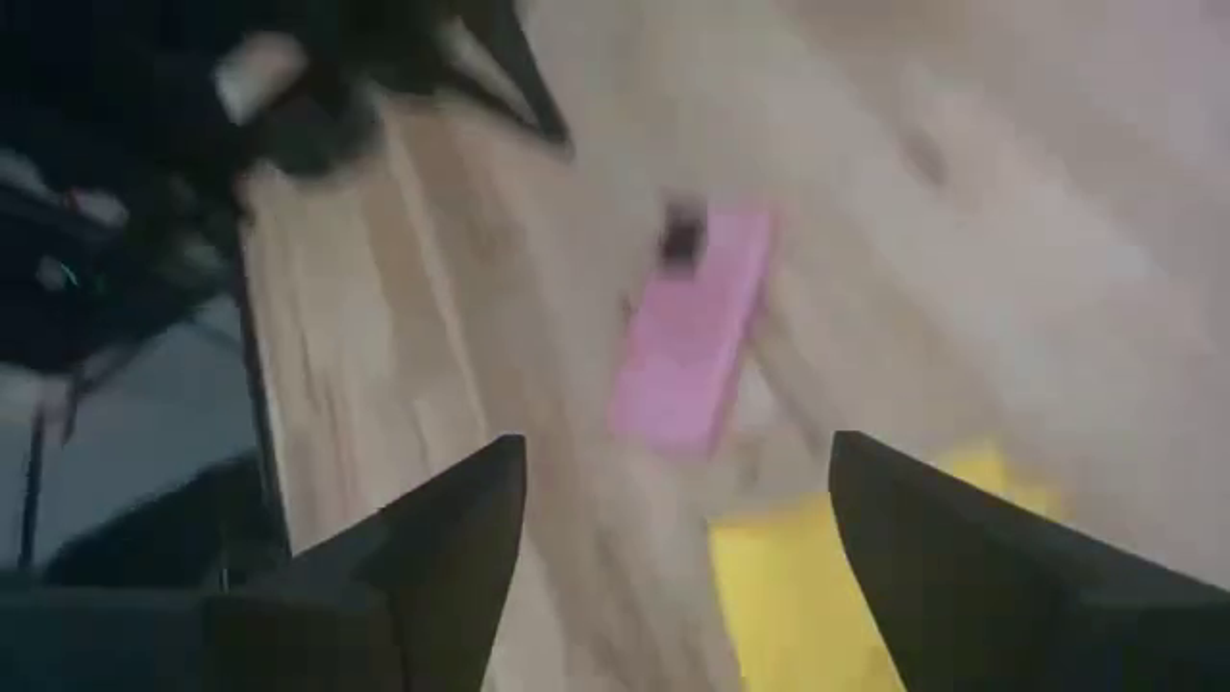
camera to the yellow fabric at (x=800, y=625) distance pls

25.7 centimeters

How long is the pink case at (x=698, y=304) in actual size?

14.8 centimeters

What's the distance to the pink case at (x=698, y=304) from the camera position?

36.7 centimeters

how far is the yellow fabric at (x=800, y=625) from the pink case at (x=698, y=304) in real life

18.1 centimeters

